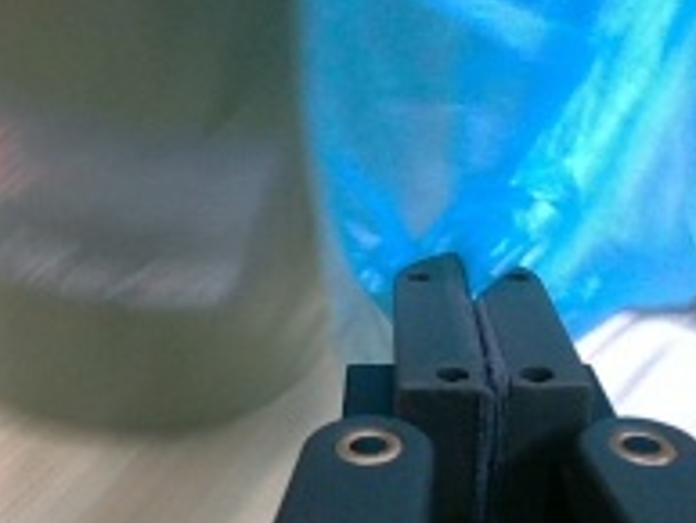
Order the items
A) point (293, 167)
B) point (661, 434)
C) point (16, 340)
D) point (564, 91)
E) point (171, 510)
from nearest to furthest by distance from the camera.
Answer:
point (661, 434), point (564, 91), point (293, 167), point (16, 340), point (171, 510)

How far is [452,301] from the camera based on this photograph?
0.098 metres

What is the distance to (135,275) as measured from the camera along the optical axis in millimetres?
179

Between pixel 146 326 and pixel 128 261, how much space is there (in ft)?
0.085

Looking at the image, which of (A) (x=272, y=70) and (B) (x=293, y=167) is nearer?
(A) (x=272, y=70)

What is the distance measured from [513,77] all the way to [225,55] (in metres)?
0.050

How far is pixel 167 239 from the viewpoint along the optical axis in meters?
0.171

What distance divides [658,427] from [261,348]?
0.515ft

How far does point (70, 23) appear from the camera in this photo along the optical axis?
0.420ft

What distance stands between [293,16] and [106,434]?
0.148 m

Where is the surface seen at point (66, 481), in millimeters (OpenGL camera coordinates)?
(-79, -62, -220)

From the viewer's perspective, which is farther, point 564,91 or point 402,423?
point 564,91

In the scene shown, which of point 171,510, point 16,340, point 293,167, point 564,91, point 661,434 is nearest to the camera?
point 661,434

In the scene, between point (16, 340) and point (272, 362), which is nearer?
point (16, 340)

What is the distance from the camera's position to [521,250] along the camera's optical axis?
0.120 m

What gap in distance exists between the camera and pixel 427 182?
4.86 inches

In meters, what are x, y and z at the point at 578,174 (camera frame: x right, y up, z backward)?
(0.037, 0.014, -0.125)

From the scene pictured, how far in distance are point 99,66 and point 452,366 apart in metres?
0.086

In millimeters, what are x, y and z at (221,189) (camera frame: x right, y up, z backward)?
(-26, 15, -162)

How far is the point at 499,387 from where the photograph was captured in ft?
0.269

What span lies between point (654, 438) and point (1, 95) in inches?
4.76

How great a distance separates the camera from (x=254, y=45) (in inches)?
5.41

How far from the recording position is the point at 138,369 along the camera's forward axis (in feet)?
0.685
